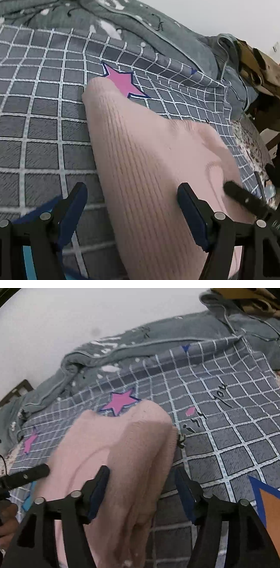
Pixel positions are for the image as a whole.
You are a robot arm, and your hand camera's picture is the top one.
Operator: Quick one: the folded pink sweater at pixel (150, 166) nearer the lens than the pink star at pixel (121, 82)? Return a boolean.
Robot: True
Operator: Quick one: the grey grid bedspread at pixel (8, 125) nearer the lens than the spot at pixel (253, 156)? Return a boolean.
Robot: True
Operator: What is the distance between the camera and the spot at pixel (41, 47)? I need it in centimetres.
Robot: Roughly 23.5 cm.
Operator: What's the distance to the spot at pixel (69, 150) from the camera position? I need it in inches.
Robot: Roughly 6.4 in.
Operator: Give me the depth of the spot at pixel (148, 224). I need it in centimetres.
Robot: Roughly 10.6 cm.
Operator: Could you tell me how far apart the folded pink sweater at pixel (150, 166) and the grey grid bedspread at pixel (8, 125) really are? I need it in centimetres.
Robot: Roughly 16.6 cm.
